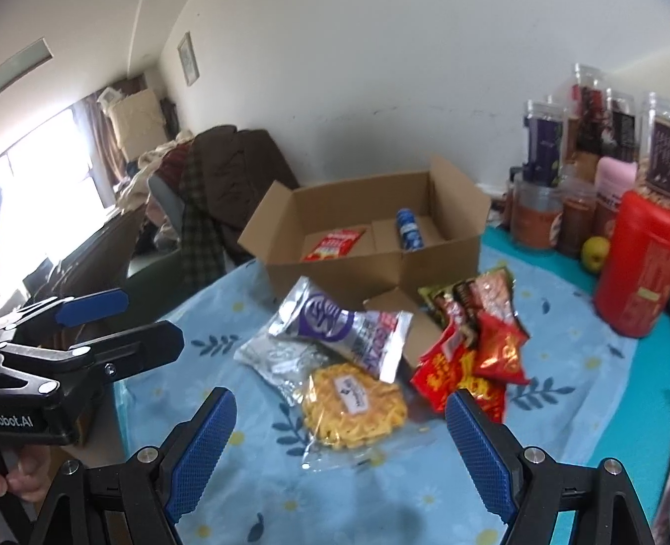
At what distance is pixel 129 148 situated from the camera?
2.29m

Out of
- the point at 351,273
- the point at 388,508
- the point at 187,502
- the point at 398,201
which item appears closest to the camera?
the point at 187,502

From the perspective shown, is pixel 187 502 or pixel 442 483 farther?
pixel 442 483

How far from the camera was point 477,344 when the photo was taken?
9.75 inches

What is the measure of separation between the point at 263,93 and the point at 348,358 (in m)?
1.26

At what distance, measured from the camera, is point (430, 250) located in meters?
0.29

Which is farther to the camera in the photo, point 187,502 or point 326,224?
point 326,224

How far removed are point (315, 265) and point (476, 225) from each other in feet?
0.58

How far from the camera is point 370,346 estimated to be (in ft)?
0.82

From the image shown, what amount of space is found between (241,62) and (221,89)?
1.113 ft

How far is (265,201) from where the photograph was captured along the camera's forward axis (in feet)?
1.37

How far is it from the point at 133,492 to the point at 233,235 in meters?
0.90

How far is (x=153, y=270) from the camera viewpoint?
0.97m

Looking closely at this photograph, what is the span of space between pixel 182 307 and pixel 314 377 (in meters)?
0.26

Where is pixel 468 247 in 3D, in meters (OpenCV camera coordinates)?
(0.137, -0.028, 0.294)

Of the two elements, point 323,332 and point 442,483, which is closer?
point 442,483

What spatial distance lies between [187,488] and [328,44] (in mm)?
1020

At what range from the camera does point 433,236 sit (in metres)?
0.46

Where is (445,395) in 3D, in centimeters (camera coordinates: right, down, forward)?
(8.4, 9.1, 20.7)

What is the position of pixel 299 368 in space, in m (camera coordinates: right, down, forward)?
(-0.033, 0.087, 0.267)

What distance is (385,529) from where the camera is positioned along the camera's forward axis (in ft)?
0.50

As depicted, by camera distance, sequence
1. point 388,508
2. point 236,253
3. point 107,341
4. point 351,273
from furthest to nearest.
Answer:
point 236,253 → point 351,273 → point 388,508 → point 107,341

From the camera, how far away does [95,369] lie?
0.08 m
